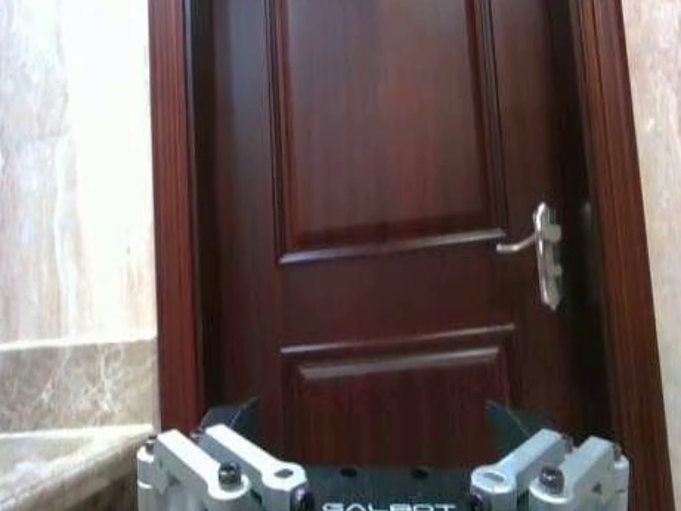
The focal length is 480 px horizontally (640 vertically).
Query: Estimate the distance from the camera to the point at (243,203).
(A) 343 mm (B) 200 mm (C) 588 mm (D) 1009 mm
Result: D
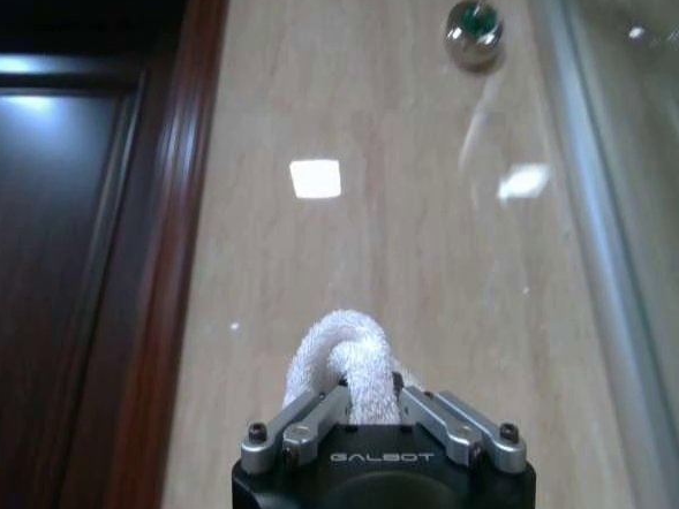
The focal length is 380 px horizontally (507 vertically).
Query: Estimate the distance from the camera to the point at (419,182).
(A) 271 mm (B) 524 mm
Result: B
